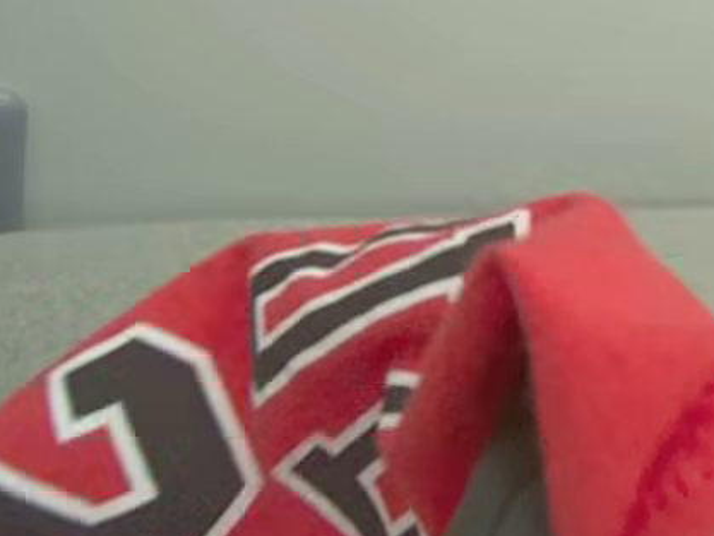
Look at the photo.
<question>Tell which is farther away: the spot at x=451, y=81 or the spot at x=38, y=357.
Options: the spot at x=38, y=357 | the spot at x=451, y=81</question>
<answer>the spot at x=451, y=81</answer>
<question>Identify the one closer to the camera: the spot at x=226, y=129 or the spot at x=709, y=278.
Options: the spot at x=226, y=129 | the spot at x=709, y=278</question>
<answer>the spot at x=709, y=278</answer>
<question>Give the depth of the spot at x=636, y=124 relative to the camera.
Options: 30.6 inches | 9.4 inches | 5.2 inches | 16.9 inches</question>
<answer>30.6 inches</answer>
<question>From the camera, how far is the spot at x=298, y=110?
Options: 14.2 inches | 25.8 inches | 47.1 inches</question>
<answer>25.8 inches</answer>
